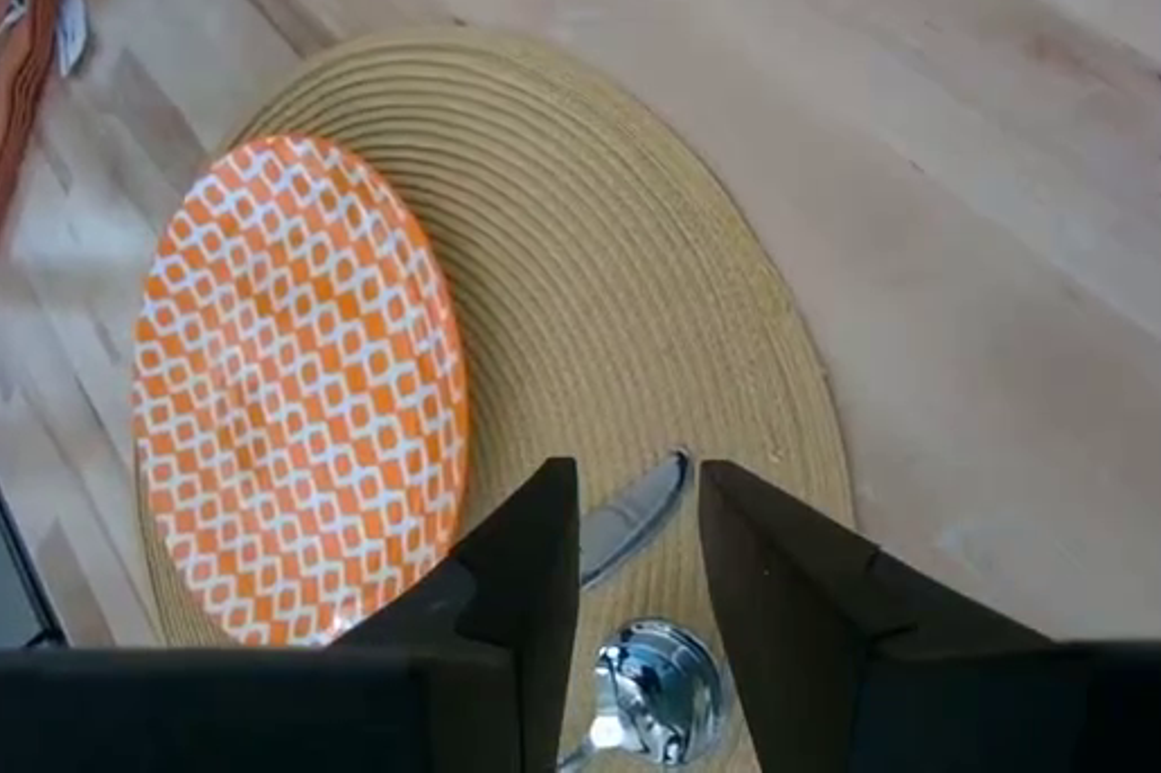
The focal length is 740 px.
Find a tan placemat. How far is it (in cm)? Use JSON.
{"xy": [639, 345], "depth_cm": 22.8}
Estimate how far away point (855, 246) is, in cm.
19.4
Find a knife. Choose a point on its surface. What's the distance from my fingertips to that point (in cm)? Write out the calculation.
Where the fingertips would meet: pixel (649, 496), depth ≈ 10.9 cm
Knife: pixel (623, 523), depth ≈ 23.2 cm
Forward = object depth - fingertip depth = 23.2 - 10.9 = 12.3 cm
Right of the fingertips ≈ 0.4 cm
Down from the fingertips ≈ 3.0 cm
Straight-line distance = sqrt(forward^2 + right^2 + down^2) = sqrt(12.3^2 + 0.4^2 + 3.0^2) = 12.7 cm
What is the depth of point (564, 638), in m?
0.082
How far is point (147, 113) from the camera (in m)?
0.383
